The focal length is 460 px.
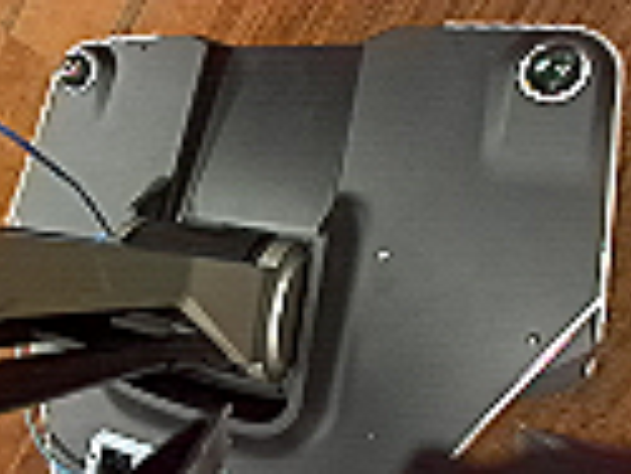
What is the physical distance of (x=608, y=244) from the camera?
0.372 m

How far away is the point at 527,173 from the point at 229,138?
315mm

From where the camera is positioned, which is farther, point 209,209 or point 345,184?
point 209,209

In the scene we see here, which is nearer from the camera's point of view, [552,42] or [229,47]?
[552,42]

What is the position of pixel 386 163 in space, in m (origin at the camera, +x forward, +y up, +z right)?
(0.433, 0.069, 0.066)

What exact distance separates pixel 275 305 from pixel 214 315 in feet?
0.204

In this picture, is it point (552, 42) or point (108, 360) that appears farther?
point (552, 42)

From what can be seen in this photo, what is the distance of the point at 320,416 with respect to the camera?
39.8 centimetres

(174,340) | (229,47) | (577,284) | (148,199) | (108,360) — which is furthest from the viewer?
(229,47)

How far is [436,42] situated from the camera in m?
0.441

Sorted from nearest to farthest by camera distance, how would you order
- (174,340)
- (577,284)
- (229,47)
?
(174,340) < (577,284) < (229,47)

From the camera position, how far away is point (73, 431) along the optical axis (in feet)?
1.656

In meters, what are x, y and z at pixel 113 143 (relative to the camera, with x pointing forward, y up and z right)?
(0.535, 0.111, -0.240)

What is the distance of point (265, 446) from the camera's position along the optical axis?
40.4 centimetres

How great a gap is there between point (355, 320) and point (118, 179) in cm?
32.0

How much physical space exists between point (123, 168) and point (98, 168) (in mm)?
37

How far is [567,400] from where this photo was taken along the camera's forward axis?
601mm

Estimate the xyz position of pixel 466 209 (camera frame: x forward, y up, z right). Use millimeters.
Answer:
(409, 25, 134)

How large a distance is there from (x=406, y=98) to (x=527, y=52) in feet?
0.369

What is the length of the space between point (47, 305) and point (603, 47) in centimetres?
46.7

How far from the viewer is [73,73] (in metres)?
0.560

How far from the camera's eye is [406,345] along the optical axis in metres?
0.394

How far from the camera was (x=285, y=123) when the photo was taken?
1.681 ft
